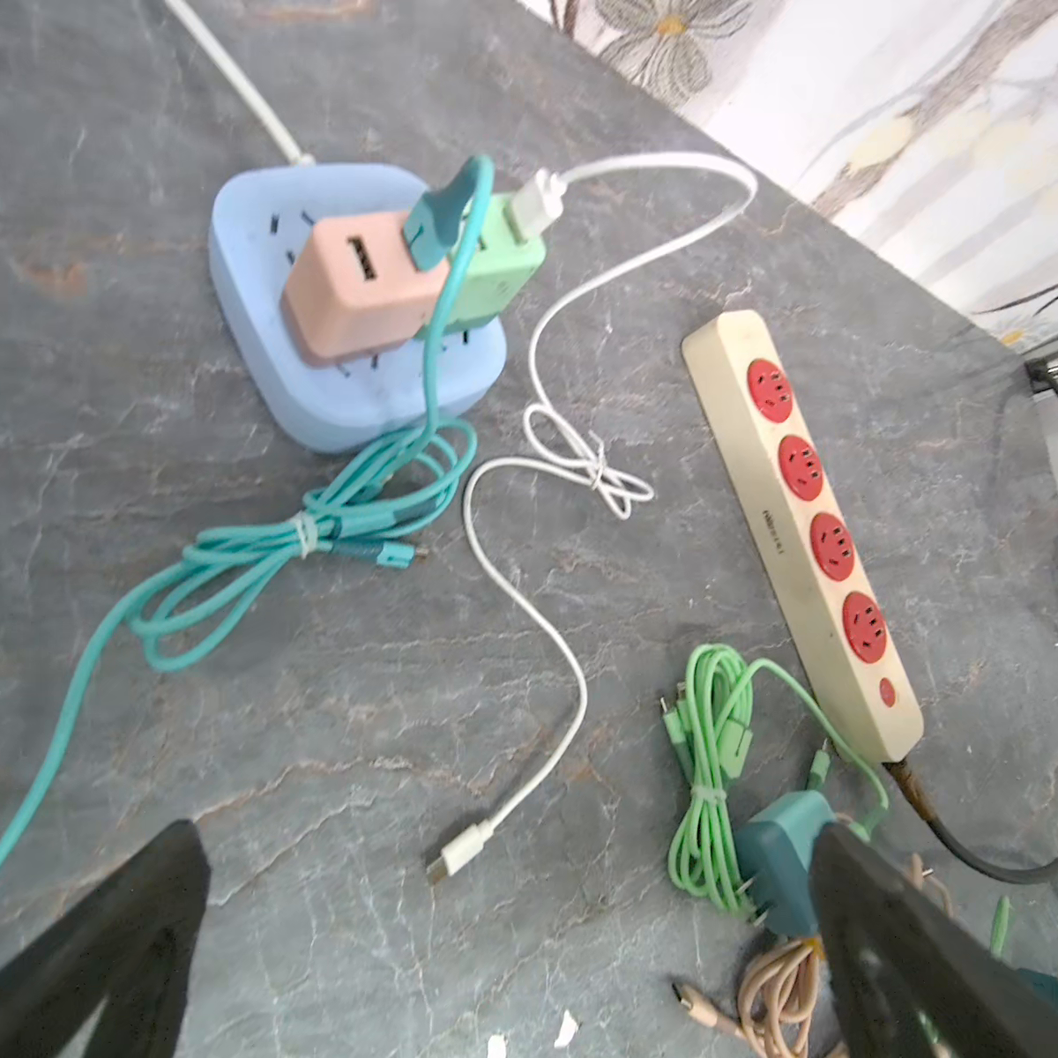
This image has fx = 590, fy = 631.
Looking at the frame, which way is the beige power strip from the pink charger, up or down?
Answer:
down
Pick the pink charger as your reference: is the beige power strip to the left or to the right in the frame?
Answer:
right
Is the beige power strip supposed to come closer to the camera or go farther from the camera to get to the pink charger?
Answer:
closer
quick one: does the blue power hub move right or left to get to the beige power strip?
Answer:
right
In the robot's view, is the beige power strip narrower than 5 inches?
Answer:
yes
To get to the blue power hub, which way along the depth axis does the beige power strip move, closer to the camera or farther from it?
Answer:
closer
